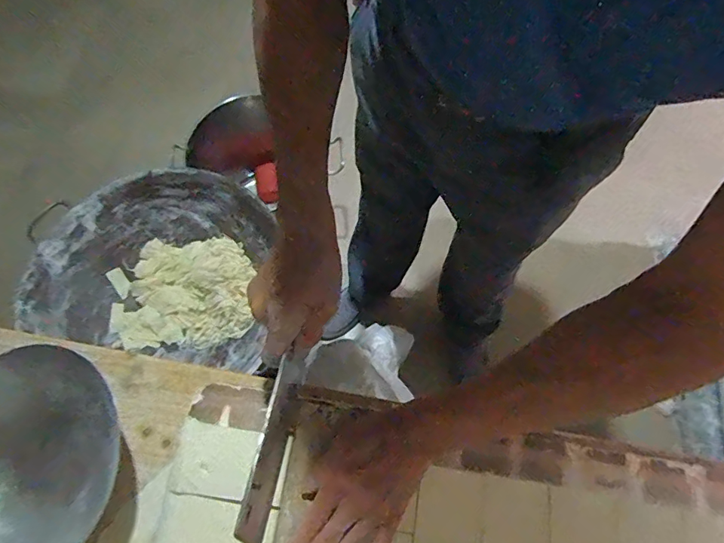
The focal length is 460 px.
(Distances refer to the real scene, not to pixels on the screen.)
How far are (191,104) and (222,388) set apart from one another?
0.739 metres

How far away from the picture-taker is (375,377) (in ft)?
2.715

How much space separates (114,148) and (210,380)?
0.667 metres

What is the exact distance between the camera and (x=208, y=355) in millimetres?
920

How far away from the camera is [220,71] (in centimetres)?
104.3

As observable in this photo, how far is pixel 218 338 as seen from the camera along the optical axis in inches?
36.82

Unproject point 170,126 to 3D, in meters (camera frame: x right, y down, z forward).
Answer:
(-0.433, -0.328, 1.025)

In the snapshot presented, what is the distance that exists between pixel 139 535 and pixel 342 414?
25.8cm

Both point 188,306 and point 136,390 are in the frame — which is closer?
point 136,390

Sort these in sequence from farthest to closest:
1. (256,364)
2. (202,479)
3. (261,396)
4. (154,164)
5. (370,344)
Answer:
(154,164), (370,344), (256,364), (261,396), (202,479)

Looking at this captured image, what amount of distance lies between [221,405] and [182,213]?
0.575 metres

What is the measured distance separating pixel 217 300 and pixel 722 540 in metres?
0.826

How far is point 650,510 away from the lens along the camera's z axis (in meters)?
0.523

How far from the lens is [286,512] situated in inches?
18.04

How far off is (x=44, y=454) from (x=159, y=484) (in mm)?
130

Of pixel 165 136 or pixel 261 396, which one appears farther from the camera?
pixel 165 136

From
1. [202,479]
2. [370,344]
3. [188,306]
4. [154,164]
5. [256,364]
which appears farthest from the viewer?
[154,164]

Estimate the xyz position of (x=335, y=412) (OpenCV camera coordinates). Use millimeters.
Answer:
(-29, 153, 501)

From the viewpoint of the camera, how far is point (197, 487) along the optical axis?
46.5 centimetres

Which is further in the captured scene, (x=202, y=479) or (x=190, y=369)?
(x=190, y=369)

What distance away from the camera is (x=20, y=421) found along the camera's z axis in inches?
19.63

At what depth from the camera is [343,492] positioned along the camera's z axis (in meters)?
0.449

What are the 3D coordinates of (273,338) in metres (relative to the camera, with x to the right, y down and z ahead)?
(-0.079, 0.059, 0.406)
